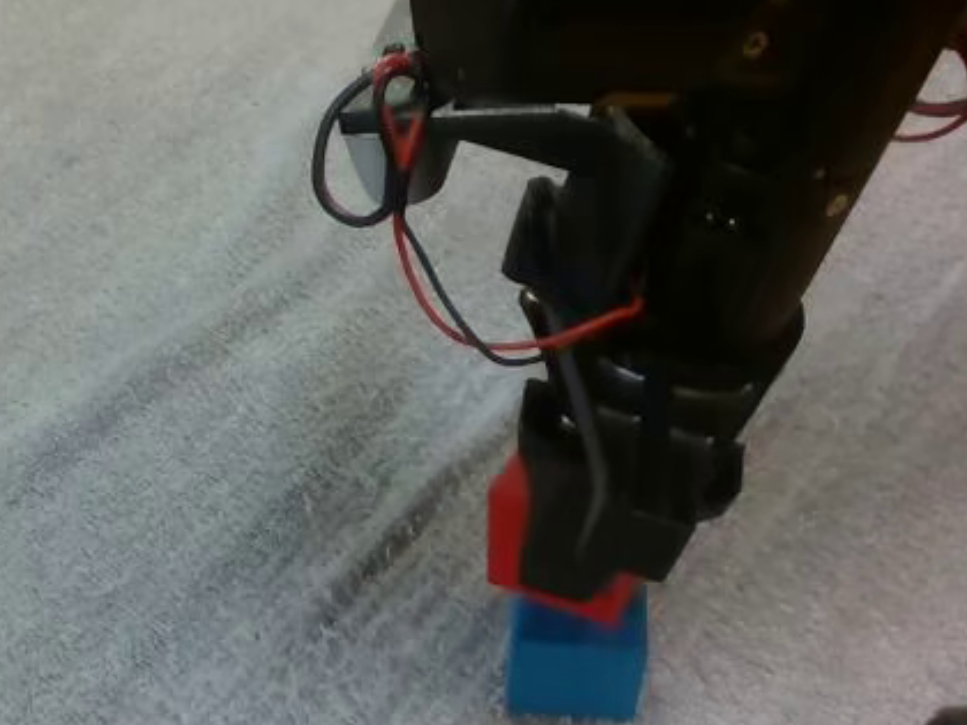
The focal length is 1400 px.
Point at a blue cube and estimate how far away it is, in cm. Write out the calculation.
Position in the image: (569, 666)
Edge pixels: (507, 654), (645, 654)
Span in pixels = 645 - 507 = 138 px
True span ≈ 4.0 cm
Depth = focal length × true span / span in pixels = 1400 × 4.0 / 138 = 40.6 cm
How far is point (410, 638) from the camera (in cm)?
46.1
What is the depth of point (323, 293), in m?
0.572
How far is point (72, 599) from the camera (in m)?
0.482
